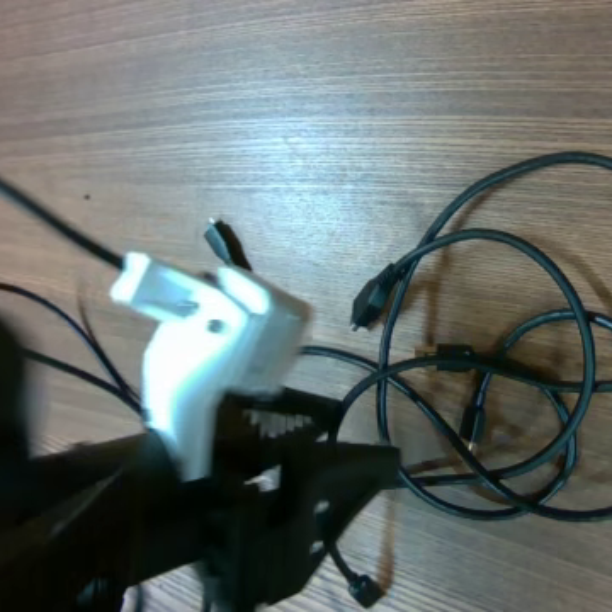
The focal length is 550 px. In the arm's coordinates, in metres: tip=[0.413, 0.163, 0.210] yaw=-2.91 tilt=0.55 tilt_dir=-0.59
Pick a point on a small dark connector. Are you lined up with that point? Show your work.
Small dark connector: pixel (362, 587)
Where the gripper would land: (548, 356)
Error right in the image: about -0.111 m
Error up in the image: about -0.153 m
Image right, in the arm's axes = (cos(yaw), sin(yaw)) = (cos(-2.91), sin(-2.91)) = (-0.973, -0.230)
Image up, in the arm's axes = (-sin(yaw), cos(yaw)) = (0.230, -0.973)
Move = error right * image right + error up * image up = -0.111 * (-0.973, -0.230) + (-0.153) * (0.230, -0.973) = (0.073, 0.174) m
Goal = tip + move = (0.413, 0.163) + (0.073, 0.174) = (0.486, 0.337) m
Length of the move = sqrt(0.073^2 + 0.174^2) = 0.189 m
Lined up (within 0.02 m)? 0.189 >= 0.02, so no
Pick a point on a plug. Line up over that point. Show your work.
Plug: pixel (373, 296)
Where the gripper would land: (548, 356)
Error right in the image: about -0.098 m
Error up in the image: about 0.031 m
Image right, in the arm's axes = (cos(yaw), sin(yaw)) = (cos(-2.91), sin(-2.91)) = (-0.973, -0.230)
Image up, in the arm's axes = (-sin(yaw), cos(yaw)) = (0.230, -0.973)
Move = error right * image right + error up * image up = -0.098 * (-0.973, -0.230) + 0.031 * (0.230, -0.973) = (0.102, -0.008) m
Goal = tip + move = (0.413, 0.163) + (0.102, -0.008) = (0.515, 0.155) m
Length of the move = sqrt(0.102^2 + (-0.008)^2) = 0.102 m
Already lined up (within 0.02 m)? 0.102 >= 0.02, so no
